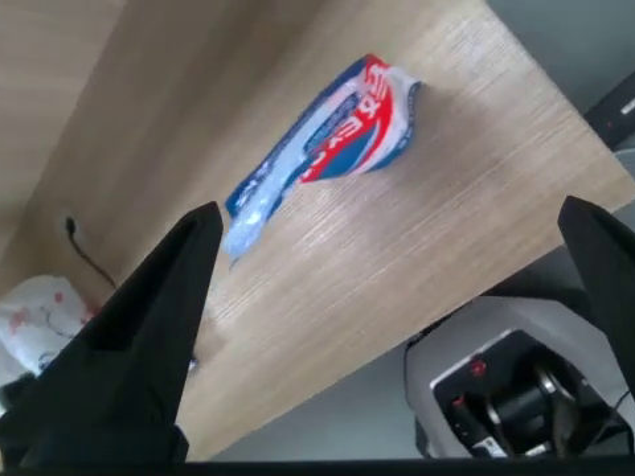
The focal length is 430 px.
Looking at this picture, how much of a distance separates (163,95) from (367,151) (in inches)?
11.78

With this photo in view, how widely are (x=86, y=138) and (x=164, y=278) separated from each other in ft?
1.948

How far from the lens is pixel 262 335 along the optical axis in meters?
0.486

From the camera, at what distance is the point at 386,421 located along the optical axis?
1280 millimetres

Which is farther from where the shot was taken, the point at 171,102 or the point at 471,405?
the point at 471,405

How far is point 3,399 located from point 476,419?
35.43 inches

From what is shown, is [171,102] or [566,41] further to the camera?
[566,41]

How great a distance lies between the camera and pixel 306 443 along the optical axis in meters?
1.475

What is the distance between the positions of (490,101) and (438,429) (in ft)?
2.908

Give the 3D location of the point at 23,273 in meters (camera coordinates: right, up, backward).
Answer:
(-0.496, -0.059, -0.763)

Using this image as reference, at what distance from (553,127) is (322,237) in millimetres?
222

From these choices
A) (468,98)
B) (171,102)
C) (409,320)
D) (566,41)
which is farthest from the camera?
(566,41)

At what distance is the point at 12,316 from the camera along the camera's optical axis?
22.80 inches

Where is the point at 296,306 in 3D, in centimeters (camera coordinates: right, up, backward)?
(-2.0, -7.1, -45.2)

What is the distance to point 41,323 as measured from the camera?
58.9 centimetres

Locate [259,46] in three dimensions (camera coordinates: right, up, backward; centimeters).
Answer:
(-5.4, 18.5, -41.6)

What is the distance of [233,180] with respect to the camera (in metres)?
0.465

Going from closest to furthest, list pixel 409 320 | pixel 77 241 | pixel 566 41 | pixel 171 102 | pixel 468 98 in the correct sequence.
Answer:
pixel 468 98 → pixel 409 320 → pixel 171 102 → pixel 77 241 → pixel 566 41

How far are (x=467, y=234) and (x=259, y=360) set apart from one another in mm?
281

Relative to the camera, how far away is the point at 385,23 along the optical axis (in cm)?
34.4

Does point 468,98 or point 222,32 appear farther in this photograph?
point 222,32

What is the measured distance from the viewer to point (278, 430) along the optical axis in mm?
1533

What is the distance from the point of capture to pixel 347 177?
0.392 metres
